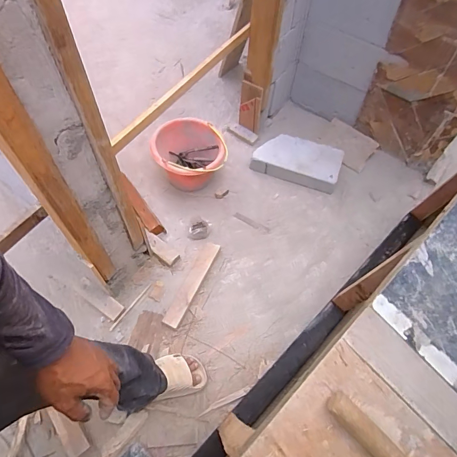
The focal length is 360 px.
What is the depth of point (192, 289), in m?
1.286
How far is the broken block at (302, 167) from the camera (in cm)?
158.1
